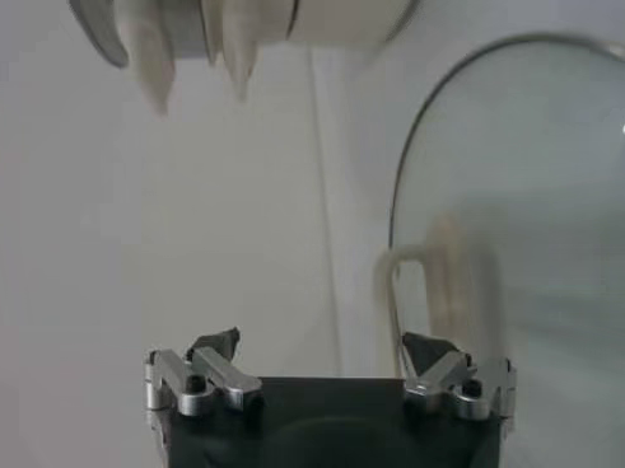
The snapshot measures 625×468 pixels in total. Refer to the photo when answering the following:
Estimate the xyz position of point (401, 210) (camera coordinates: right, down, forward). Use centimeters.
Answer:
(7.9, -2.1, 37.2)

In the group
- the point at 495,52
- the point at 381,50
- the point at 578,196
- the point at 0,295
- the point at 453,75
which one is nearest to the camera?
the point at 578,196

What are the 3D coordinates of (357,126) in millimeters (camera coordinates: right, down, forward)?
(48, -116, 455)

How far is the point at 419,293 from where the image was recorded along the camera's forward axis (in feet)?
1.173

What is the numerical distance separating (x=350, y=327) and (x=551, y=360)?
0.362m

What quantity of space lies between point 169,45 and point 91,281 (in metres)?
0.440

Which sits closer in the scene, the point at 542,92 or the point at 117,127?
the point at 542,92

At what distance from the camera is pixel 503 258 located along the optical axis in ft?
0.805

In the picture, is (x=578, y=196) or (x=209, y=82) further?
(x=209, y=82)

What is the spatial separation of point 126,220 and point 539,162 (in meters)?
0.538

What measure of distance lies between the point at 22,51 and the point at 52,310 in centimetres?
36.1

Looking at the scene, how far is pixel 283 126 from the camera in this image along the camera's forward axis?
0.621 metres

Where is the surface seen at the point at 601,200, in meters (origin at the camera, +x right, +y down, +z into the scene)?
(0.124, -0.014, 0.180)

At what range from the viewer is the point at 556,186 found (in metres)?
0.202

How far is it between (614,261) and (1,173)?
68.6cm

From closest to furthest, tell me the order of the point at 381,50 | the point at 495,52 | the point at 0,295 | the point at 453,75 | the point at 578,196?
the point at 578,196, the point at 495,52, the point at 453,75, the point at 381,50, the point at 0,295

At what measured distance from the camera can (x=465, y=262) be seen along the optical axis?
28.3cm

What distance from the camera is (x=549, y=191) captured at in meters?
0.207

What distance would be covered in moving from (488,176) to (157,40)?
0.701ft

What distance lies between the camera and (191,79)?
600 mm

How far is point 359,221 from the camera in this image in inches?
18.97

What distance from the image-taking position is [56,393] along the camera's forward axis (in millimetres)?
583
